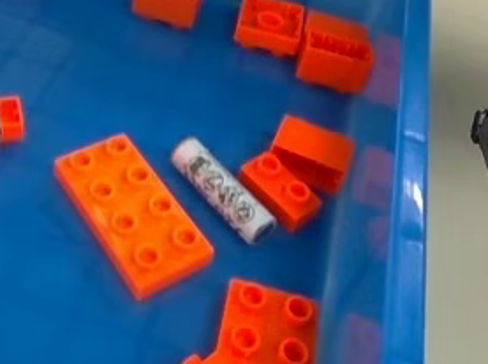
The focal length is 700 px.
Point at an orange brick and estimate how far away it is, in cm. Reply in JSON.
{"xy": [157, 247], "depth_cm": 22.1}
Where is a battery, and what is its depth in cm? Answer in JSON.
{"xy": [192, 159], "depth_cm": 25.2}
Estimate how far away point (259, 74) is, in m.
0.305
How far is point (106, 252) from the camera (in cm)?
22.6
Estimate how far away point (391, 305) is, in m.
0.170
